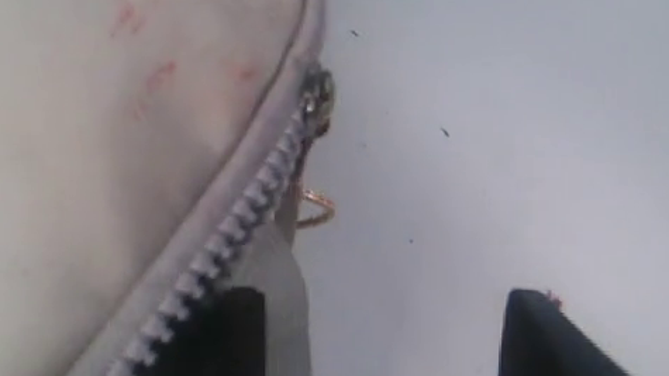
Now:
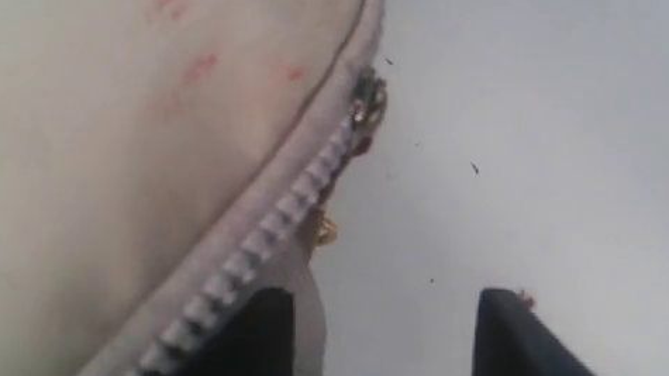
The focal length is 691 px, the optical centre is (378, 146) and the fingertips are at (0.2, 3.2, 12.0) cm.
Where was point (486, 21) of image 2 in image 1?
out of view
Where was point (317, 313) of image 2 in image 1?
[298, 295]
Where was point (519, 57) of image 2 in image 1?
[481, 22]
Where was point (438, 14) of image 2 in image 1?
out of view
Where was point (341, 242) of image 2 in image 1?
[335, 220]
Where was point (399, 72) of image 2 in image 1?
[363, 44]
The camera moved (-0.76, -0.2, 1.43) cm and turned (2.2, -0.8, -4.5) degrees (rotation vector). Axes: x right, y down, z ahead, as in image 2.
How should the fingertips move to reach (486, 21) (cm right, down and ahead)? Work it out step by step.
Same point in image 1: out of view, so can't triangulate
Depth by eye ≈ 31.5 cm
Right of the camera = (x − centre x) × depth ÷ focal length = (486 − 378) × 31.5 ÷ 691 = 4.9 cm
Down from the camera = (y − centre y) × depth ÷ focal length = (21 − 146) × 31.5 ÷ 691 = -5.7 cm
From the fingertips = (right, down, depth) − fingertips = (4.9, -5.7, 31.5) − (0.2, 3.2, 12.0) = (4.7, -8.9, 19.5) cm
Would the fingertips close on that exact spot? no
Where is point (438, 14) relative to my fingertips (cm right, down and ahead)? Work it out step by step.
Same point in image 1: out of view, so can't triangulate
Depth by eye ≈ 30.5 cm
Right of the camera = (x − centre x) × depth ÷ focal length = (438 − 378) × 30.5 ÷ 691 = 2.6 cm
Down from the camera = (y − centre y) × depth ÷ focal length = (14 − 146) × 30.5 ÷ 691 = -5.8 cm
From the fingertips = (right, down, depth) − fingertips = (2.6, -5.8, 30.5) − (0.2, 3.2, 12.0) = (2.4, -9.0, 18.5) cm
Would the fingertips close on that exact spot? no
